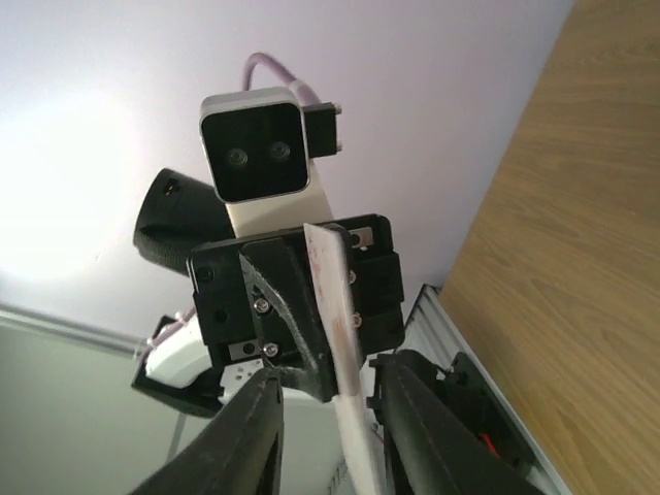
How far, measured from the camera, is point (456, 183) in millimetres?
712

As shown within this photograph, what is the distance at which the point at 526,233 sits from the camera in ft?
1.757

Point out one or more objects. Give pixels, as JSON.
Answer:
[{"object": "card", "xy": [332, 299]}]

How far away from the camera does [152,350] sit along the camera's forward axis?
0.464 meters

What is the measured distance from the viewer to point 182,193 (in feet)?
0.815

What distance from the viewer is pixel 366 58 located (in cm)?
64.2

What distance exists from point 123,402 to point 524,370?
2.496 feet

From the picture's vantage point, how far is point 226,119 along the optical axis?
0.159 meters

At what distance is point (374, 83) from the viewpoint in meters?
0.654

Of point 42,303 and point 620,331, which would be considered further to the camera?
point 42,303

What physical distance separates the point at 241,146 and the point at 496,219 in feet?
1.758

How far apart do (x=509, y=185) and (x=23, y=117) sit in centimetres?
75.4

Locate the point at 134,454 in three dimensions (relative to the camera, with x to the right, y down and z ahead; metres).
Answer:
(-0.426, 0.443, 0.863)

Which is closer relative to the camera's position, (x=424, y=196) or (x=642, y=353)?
(x=642, y=353)

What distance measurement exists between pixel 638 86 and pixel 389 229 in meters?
0.402

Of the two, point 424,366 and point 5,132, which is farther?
point 5,132

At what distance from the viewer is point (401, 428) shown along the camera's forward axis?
0.085 meters

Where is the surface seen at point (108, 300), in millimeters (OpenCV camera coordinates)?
(-417, 96, 749)
